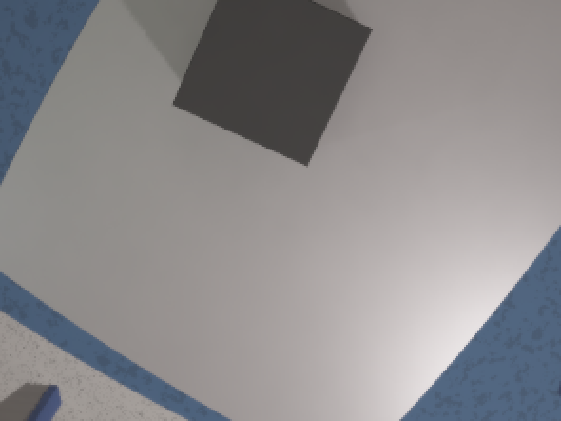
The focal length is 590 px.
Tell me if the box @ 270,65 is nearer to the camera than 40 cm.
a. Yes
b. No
a
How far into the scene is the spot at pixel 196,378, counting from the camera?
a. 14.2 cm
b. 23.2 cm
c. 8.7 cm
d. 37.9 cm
d
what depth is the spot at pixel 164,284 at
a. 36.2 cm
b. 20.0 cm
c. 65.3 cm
a
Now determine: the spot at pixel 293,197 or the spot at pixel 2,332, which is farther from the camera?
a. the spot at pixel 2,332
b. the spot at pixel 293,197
a
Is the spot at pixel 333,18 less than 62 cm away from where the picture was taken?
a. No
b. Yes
b
